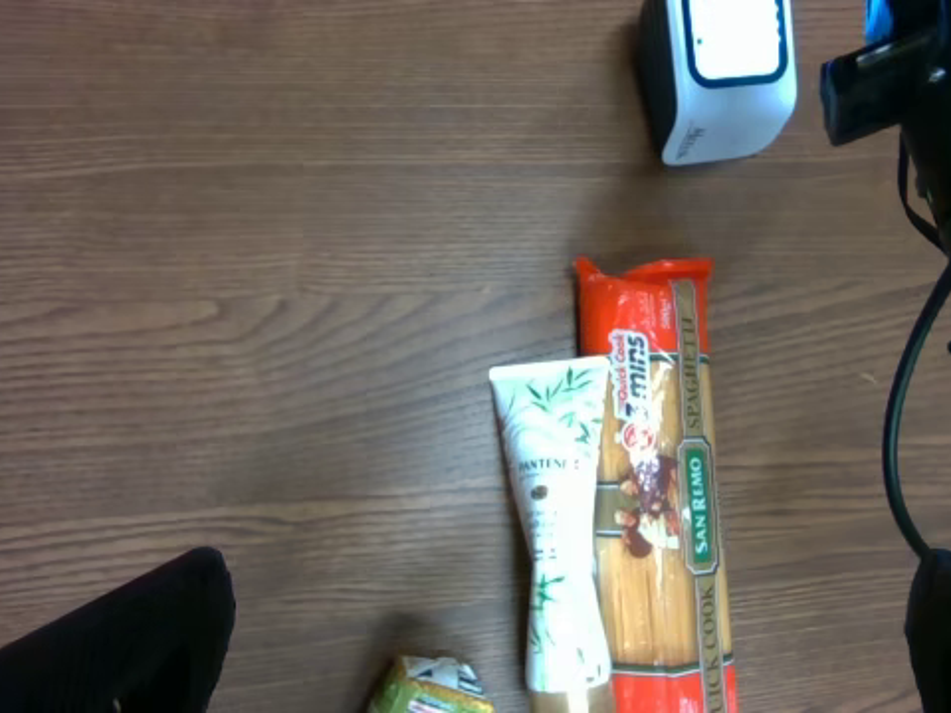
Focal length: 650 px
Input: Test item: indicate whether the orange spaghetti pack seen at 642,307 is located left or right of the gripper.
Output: Right!
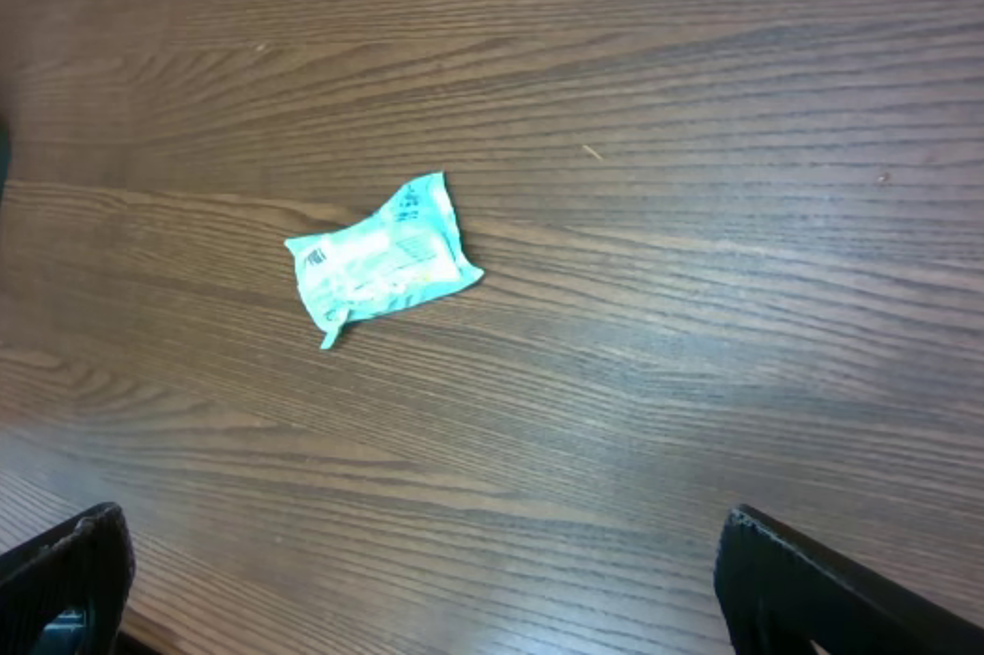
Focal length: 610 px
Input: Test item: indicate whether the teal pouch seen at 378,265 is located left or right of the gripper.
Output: Left!
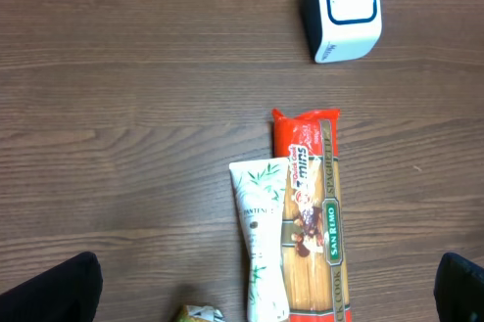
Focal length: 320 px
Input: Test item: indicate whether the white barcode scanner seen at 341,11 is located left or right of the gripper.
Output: Right!
